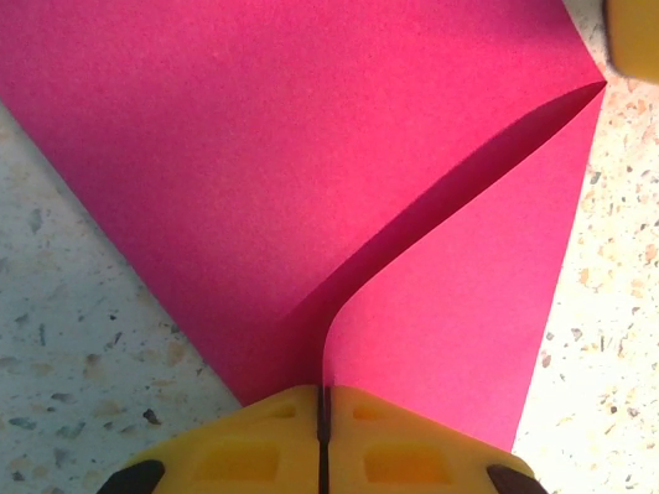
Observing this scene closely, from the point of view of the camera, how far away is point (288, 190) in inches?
3.31

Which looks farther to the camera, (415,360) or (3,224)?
(415,360)

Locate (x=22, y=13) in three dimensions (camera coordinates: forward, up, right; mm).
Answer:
(67, 34, -44)

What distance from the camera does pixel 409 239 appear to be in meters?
0.093

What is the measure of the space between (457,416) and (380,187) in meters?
0.053

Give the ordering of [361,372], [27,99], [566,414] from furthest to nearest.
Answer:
[566,414], [361,372], [27,99]

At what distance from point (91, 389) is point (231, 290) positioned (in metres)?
0.029

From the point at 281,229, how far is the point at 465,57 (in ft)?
0.156

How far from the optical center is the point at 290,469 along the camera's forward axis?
0.203 ft

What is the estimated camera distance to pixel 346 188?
88mm

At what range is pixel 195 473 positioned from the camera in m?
0.061

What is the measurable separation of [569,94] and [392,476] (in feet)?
0.266

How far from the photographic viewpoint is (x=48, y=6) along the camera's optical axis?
67 millimetres

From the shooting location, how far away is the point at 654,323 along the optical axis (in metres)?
0.121

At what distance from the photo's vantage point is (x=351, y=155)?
0.087 metres

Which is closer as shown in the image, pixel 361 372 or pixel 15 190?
pixel 15 190

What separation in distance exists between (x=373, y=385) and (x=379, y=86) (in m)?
0.057

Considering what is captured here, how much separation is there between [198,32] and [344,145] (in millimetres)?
30

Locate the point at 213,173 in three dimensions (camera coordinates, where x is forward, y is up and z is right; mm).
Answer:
(80, 12, -19)

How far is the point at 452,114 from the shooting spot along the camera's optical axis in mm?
92

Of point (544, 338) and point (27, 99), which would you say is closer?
point (27, 99)

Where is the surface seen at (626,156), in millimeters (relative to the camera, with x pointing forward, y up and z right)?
(109, 20, 67)

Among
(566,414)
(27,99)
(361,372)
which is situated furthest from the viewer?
(566,414)
